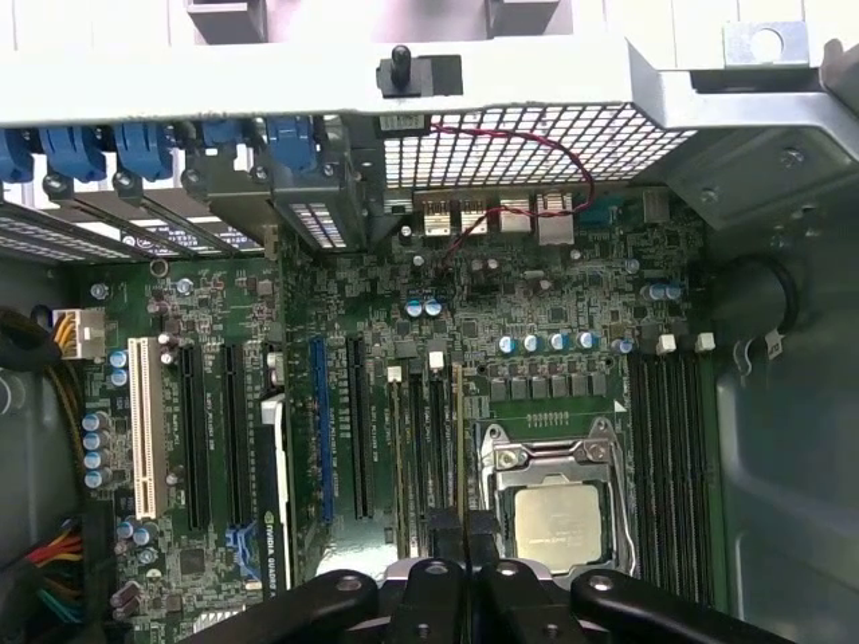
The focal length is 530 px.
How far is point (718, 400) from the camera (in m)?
0.280
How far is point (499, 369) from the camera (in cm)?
27.2
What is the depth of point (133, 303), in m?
0.263
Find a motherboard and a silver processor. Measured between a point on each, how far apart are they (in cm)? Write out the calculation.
Motherboard: pixel (537, 322), depth: about 27.4 cm
Silver processor: pixel (559, 522), depth: about 26.5 cm
Offset across the image: about 10.0 cm
Depth offset = 27.4 - 26.5 = 0.9 cm
Straight-line distance = sqrt(offset across the image^2 + depth offset^2) = sqrt(10.0^2 + 0.9^2) = 10.0 cm
